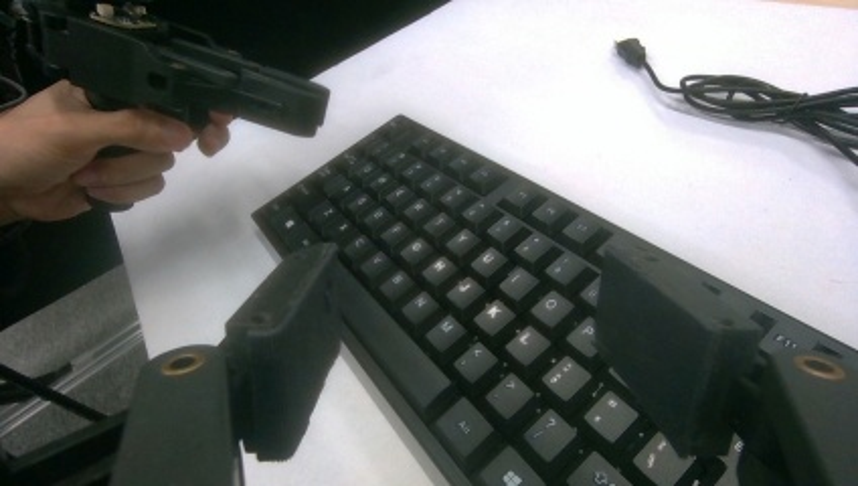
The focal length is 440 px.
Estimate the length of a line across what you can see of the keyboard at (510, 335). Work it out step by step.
True span ≈ 12.6 cm
Edge pixels: (401, 417), (640, 239)
Span in pixels = √((640 − 401)² + (417 − 239)²) = 298 px
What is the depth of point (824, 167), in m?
0.22
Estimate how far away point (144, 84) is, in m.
0.20
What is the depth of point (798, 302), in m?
0.18
